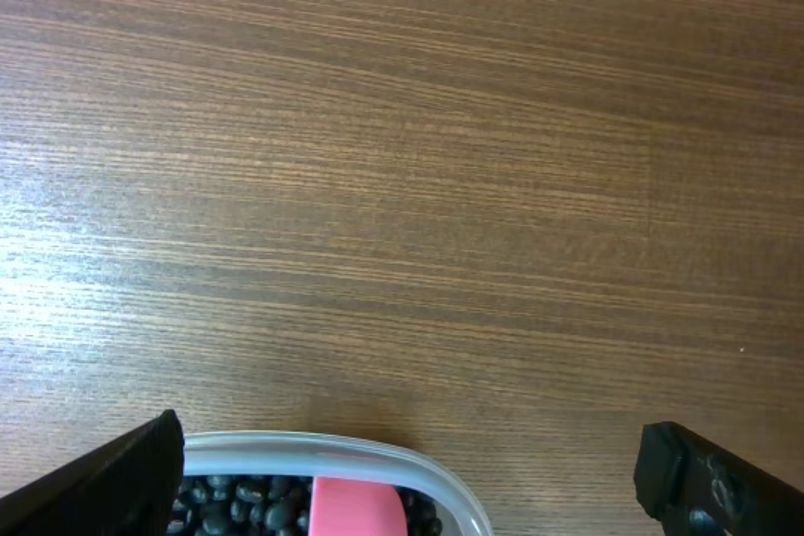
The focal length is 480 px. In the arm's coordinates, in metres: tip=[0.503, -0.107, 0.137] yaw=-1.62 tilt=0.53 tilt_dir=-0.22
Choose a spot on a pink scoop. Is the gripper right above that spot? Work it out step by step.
Pink scoop: pixel (355, 506)
Going straight down, the gripper lands at: (390, 363)
Offset right in the picture ~ -0.014 m
Offset up in the picture ~ -0.044 m
Picture right, in the arm's axes = (cos(yaw), sin(yaw)) = (cos(-1.62), sin(-1.62)) = (-0.049, -0.999)
Picture up, in the arm's axes = (-sin(yaw), cos(yaw)) = (0.999, -0.049)
Move = offset right * picture right + offset up * picture up = -0.014 * (-0.049, -0.999) + (-0.044) * (0.999, -0.049) = (-0.043, 0.016) m
New position = tip + move = (0.503, -0.107) + (-0.043, 0.016) = (0.460, -0.091) m
Length of the move = sqrt((-0.043)**2 + 0.016**2) = 0.046 m
Lined up (within 0.02 m)? 0.046 >= 0.02, so no
